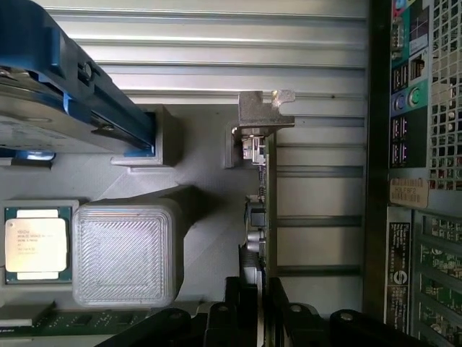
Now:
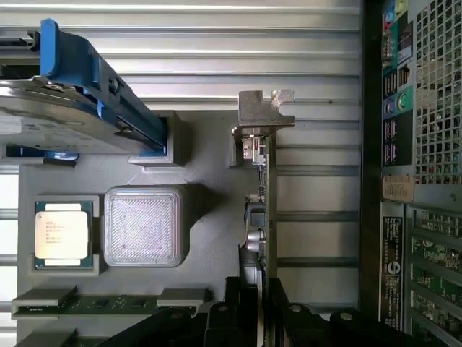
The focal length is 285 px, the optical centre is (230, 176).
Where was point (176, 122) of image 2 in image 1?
[166, 118]
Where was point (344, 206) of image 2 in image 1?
[347, 210]
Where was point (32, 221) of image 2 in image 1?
[2, 229]
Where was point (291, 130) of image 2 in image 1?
[292, 128]
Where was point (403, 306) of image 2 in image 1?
[409, 319]
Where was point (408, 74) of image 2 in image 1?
[421, 66]
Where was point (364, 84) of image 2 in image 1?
[371, 78]
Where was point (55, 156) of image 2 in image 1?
[29, 156]
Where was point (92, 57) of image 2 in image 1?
[51, 33]
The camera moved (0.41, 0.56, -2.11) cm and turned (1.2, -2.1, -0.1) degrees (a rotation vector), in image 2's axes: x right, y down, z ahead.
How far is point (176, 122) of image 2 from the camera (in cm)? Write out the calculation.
Match in image 1: (166, 118)
Lens distortion: small
With the camera's turn undone = (166, 118) rotated by (-1.2, 2.1, 0.1) degrees = (177, 124)
Shift in y = 124 - 122 = 2 px, too small to triangulate
Depth by eye ~ 20.5 cm
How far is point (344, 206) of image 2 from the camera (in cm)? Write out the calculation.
Match in image 1: (347, 210)
Lens distortion: small
With the camera's turn undone = (347, 210) rotated by (-1.2, 2.1, 0.1) degrees = (360, 217)
Shift in x = 360 - 344 = 16 px
Pixels from centre = 360 - 230 = 130 px
Depth = (focal length * move right - pixels from centre * move ahead) / shift = (285 * 0.41 - 130 * (-2.11)) / 16 = (116.85 - (-274.3)) / 16 = 391.15 / 16 = 24.4 cm
